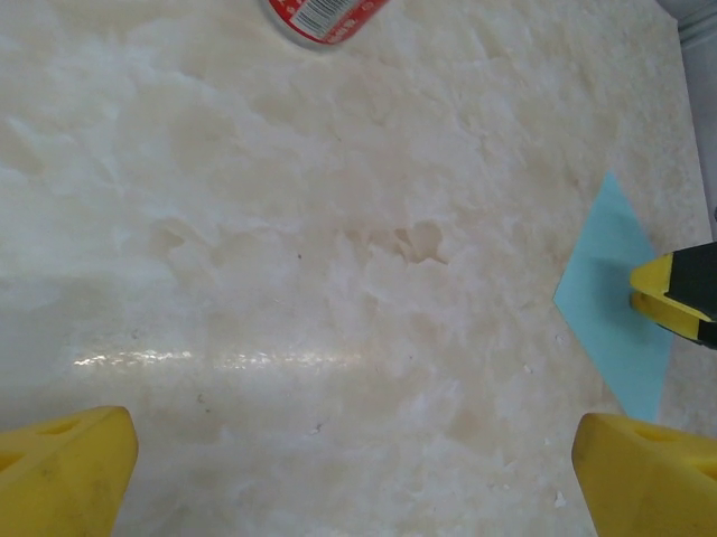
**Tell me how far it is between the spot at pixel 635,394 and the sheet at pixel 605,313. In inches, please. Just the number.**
3.4

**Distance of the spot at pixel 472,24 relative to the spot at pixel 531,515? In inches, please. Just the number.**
14.3

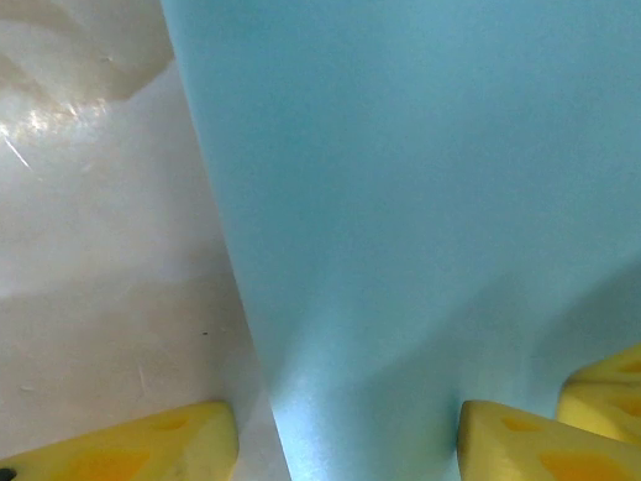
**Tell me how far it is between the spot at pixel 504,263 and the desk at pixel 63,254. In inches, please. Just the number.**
3.1

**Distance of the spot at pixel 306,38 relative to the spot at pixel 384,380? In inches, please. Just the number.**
2.4

